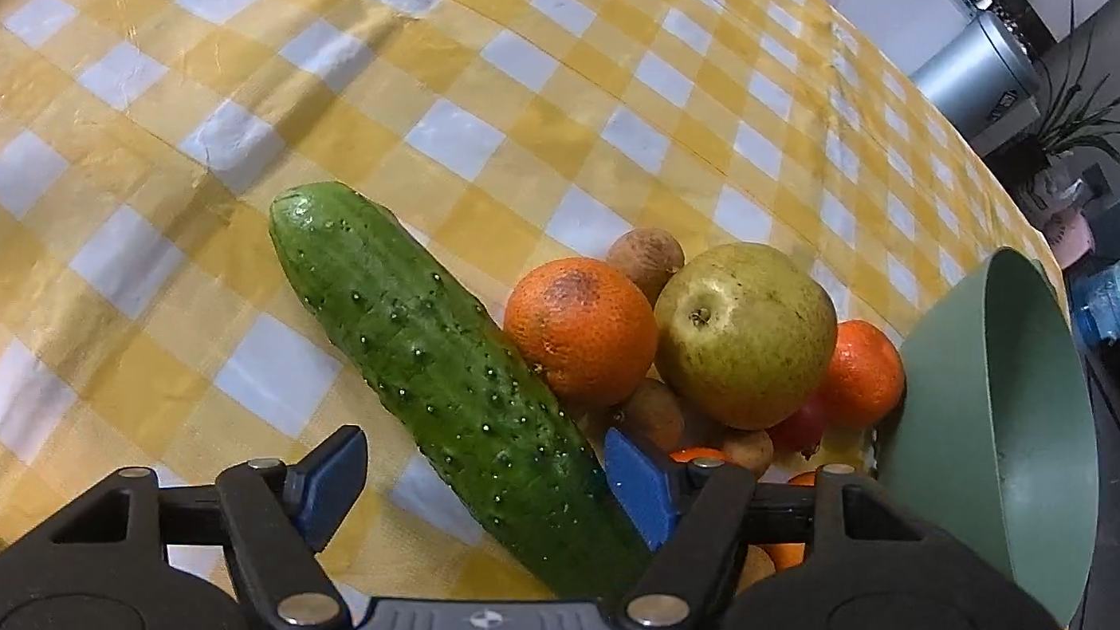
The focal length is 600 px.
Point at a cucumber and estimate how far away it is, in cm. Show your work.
Position in the image: (435, 369)
Edge pixels: (407, 429), (511, 345)
Size in pixels = sqrt((511 - 407)**2 + (429 - 345)**2) = 134 px
Actual size ~ 3.5 cm
Distance = focal length * actual size / size in pixels = 600 * 3.5 / 134 = 15.7 cm
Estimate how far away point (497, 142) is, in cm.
22.5
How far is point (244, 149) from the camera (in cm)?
18.9
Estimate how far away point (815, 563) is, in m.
0.063
